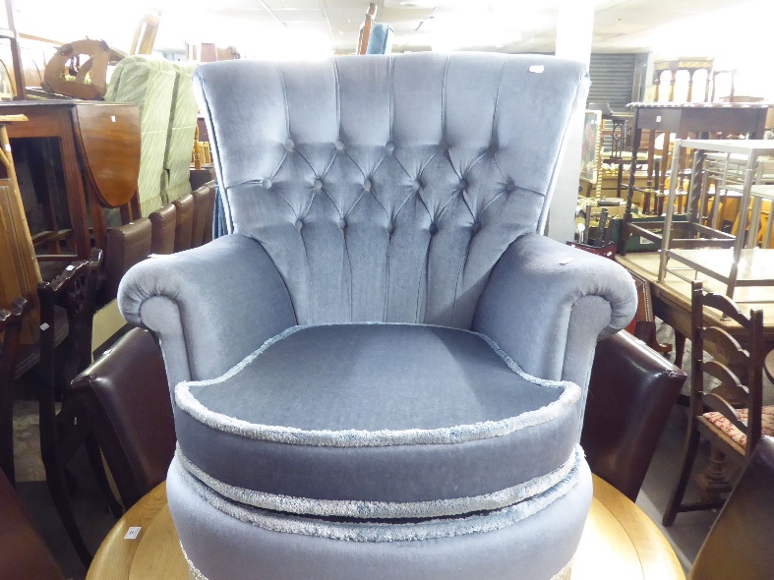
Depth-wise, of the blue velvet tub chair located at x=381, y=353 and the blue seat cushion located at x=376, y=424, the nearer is the blue seat cushion.
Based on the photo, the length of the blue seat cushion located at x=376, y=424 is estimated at 52 cm.
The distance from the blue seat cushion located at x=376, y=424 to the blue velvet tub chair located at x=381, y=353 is 26 cm.
